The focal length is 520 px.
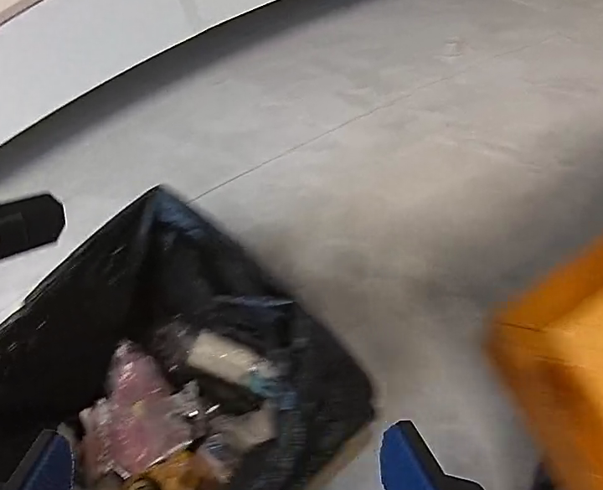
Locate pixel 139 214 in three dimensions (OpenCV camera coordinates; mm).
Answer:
(-168, -33, 522)

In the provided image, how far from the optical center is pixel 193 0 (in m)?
0.713

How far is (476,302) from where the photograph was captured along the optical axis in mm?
641

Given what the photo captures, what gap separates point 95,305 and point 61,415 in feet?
0.496

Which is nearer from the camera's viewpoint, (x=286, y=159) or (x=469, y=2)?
(x=286, y=159)

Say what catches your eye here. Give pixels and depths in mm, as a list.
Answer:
- trash (160, 435): 517 mm

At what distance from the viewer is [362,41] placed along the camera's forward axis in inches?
37.84

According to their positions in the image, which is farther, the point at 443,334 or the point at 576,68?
the point at 576,68

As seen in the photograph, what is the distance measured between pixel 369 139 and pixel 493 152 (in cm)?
20.0

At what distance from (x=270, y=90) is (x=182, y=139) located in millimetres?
184

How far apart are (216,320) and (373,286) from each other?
22.3cm

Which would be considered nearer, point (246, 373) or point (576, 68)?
point (246, 373)

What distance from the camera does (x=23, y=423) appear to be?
0.506 m

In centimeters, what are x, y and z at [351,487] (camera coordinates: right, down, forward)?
(6.3, 27.0, 53.6)

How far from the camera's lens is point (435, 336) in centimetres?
62.4

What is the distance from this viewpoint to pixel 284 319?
0.429 meters

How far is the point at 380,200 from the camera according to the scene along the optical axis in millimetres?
746

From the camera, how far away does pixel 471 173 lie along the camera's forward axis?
0.754 m
